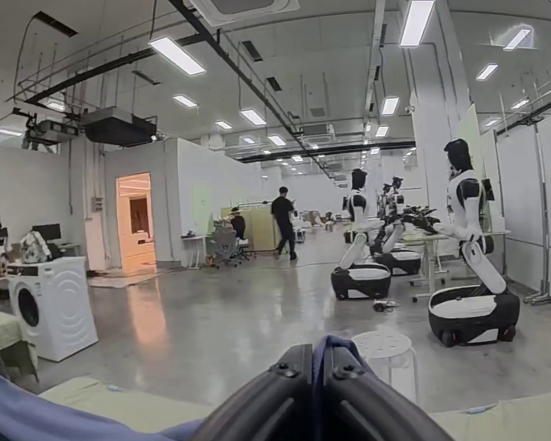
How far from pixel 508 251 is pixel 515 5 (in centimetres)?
556.7

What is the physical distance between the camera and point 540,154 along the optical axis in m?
2.35

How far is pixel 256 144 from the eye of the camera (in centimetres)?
881.0

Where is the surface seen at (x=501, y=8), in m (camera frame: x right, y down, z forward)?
(4.705, -4.630, 4.650)

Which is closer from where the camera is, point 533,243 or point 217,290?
point 533,243

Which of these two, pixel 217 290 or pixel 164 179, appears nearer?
pixel 217 290

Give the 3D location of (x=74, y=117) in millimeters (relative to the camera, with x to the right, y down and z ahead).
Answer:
(-4832, -2383, 6472)

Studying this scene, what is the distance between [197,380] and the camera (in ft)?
6.84

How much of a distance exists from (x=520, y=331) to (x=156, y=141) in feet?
26.55

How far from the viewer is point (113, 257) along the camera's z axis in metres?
7.86

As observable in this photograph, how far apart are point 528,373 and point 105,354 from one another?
129.62 inches

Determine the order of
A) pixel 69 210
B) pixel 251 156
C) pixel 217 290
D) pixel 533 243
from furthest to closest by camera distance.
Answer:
pixel 251 156, pixel 69 210, pixel 217 290, pixel 533 243

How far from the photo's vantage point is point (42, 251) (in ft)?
7.94

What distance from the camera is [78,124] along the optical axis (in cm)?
676.9

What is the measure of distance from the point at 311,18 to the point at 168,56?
3.59 metres

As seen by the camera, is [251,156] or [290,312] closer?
[290,312]

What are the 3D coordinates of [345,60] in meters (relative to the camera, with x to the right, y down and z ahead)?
(1.753, -4.181, 7.537)

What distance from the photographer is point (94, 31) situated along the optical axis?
5.41 meters

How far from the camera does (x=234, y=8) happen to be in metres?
2.90

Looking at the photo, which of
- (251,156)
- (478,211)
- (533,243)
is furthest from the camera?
(251,156)

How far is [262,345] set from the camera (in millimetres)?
2690

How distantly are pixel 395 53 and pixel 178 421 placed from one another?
301.36 inches

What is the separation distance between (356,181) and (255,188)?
16.579 ft
